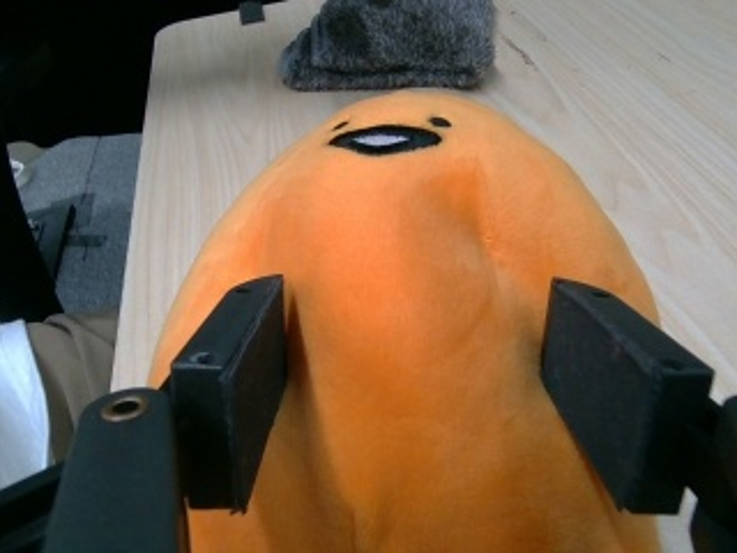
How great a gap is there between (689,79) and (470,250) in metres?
0.29

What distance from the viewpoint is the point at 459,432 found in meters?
0.09

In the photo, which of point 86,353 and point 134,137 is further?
point 134,137

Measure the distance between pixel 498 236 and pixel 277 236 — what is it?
1.93 inches

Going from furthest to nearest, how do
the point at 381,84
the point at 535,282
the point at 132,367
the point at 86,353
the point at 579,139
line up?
the point at 381,84 > the point at 86,353 > the point at 579,139 > the point at 132,367 > the point at 535,282

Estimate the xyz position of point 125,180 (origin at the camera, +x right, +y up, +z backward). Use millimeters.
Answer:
(-695, 274, -1422)

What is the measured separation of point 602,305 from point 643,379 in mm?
19

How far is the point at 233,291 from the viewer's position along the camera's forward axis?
0.09m

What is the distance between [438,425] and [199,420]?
1.69 inches

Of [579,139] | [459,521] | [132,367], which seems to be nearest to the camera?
[459,521]

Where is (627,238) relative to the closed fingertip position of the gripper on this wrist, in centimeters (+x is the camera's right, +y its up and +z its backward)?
(10.9, 2.4, -11.4)

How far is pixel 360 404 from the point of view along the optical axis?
0.09 meters

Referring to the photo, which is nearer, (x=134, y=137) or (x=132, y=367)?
(x=132, y=367)

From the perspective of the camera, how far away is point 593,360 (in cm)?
8.1

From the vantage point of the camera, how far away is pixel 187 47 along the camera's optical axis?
40.8cm

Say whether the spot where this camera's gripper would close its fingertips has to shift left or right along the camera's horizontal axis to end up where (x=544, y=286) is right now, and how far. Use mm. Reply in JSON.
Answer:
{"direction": "right", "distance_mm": 30}

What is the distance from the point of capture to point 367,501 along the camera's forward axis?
89 millimetres

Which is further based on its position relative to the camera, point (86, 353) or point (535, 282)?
point (86, 353)

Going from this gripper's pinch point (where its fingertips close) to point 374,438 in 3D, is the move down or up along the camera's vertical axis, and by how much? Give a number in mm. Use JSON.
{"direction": "down", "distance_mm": 23}

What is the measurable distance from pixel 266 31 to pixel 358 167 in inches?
14.22

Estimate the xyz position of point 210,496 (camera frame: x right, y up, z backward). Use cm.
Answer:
(-2.2, -3.1, -7.0)

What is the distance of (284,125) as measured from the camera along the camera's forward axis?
31.6cm

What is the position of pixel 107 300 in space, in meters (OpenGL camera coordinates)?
(-0.594, -0.055, -1.129)

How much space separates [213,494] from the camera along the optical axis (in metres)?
0.07

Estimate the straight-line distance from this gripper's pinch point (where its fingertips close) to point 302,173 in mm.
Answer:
40

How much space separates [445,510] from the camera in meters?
0.09

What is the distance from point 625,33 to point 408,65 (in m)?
0.16
